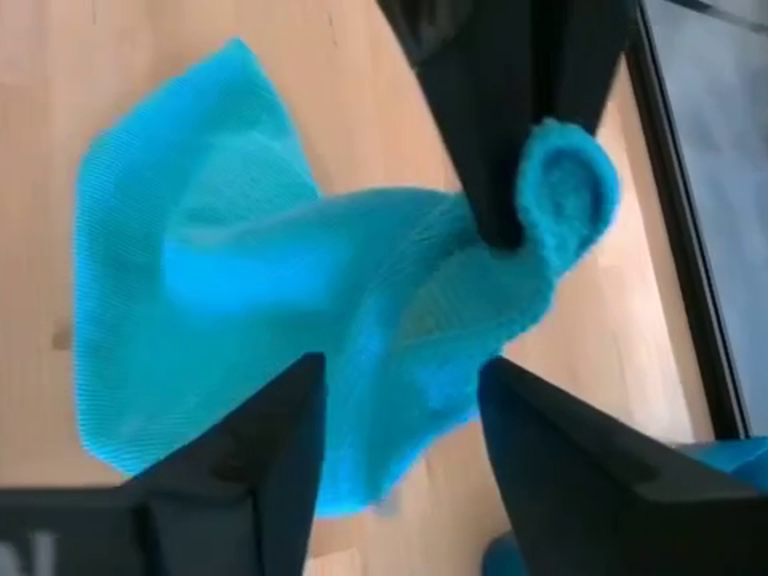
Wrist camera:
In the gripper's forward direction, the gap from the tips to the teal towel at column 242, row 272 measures 11.3 cm.
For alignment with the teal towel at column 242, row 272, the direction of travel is left.
